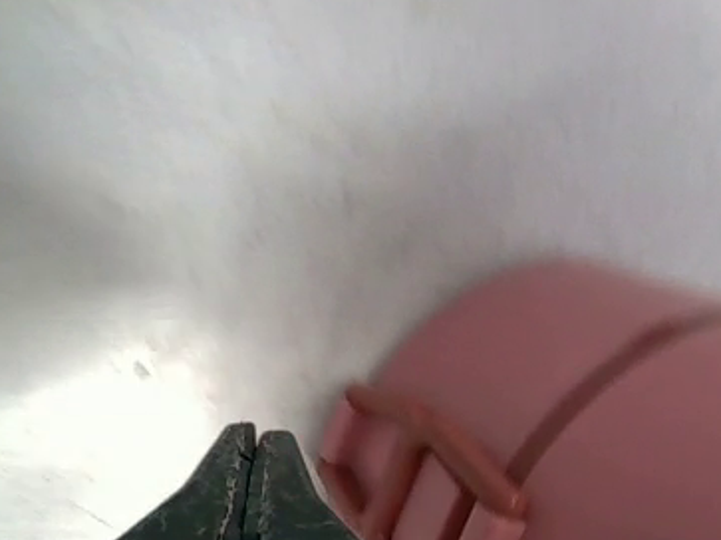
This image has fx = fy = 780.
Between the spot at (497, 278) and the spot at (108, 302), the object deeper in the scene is the spot at (497, 278).
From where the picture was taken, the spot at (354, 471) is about 21 cm away.
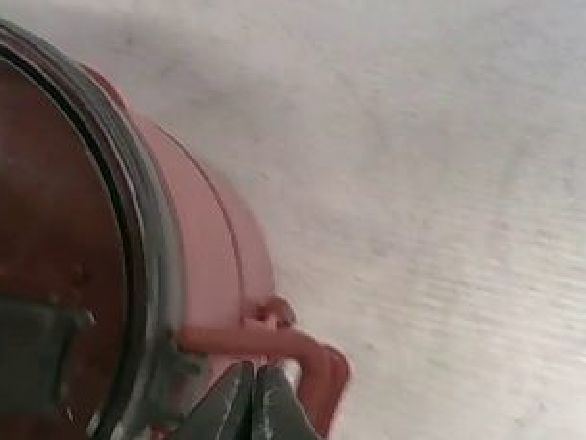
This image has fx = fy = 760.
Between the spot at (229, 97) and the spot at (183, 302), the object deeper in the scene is the spot at (229, 97).
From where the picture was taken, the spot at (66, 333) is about 16 cm away.
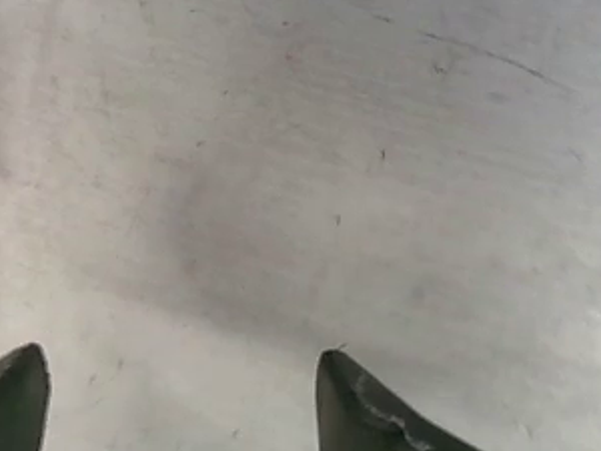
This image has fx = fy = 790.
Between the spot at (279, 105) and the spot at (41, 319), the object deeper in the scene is the spot at (41, 319).
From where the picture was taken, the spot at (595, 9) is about 16 cm away.
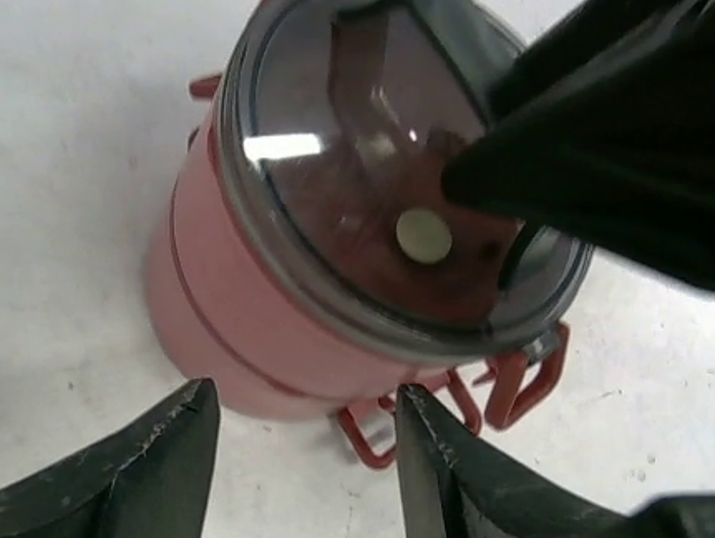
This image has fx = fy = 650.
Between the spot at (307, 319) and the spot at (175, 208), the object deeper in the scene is the spot at (175, 208).
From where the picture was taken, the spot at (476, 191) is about 18 cm away.
